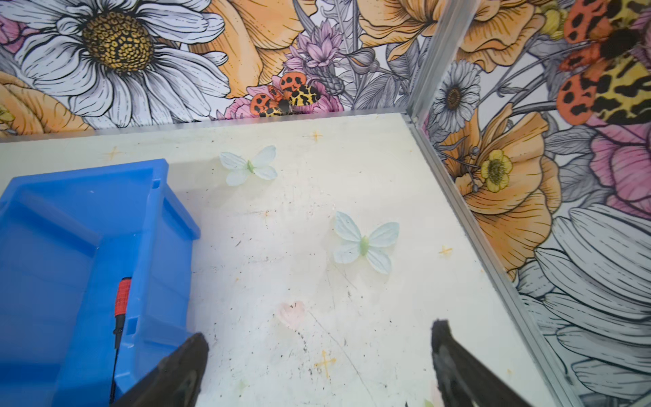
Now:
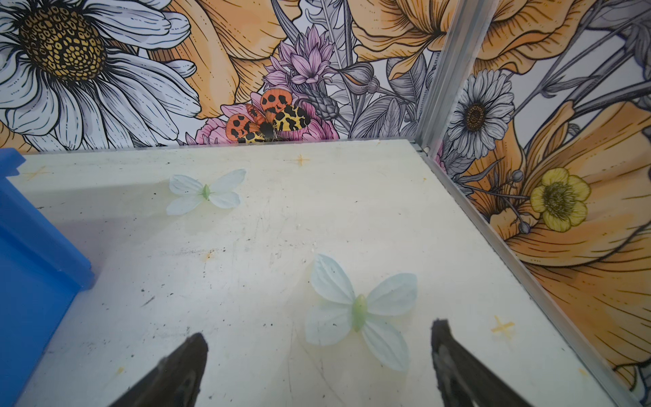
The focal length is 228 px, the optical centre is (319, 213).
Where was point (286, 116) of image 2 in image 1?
[300, 94]
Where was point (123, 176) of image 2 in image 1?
[182, 154]
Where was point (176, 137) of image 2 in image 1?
[208, 114]
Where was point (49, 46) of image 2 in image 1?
[106, 44]
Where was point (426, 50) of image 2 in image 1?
[420, 36]
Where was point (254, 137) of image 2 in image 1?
[273, 112]
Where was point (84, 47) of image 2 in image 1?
[136, 44]
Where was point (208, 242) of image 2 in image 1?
[263, 205]
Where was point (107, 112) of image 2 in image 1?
[152, 96]
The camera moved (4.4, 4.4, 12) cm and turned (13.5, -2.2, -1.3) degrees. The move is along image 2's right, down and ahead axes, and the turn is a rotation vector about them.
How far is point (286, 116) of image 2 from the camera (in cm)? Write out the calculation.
In image 1: (300, 94)
Lens distortion: small, but non-square pixels can throw off triangulation
Depth by eye ≈ 41.4 cm
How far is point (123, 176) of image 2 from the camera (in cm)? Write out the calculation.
In image 1: (182, 154)
Lens distortion: small
Without the rotation = (182, 154) rotated by (-13.5, 2.2, 1.3) degrees = (199, 207)
Disparity in x = 199 − 123 = 76 px
Pixels from centre = 199 − 319 = -120 px
Depth = (focal length × move right − pixels from centre × move ahead) ÷ disparity = (228 × 4.4 − (-120) × 12) ÷ 76 = (1003.2 − (-1440)) ÷ 76 = 2443.2 ÷ 76 = 32.1 cm
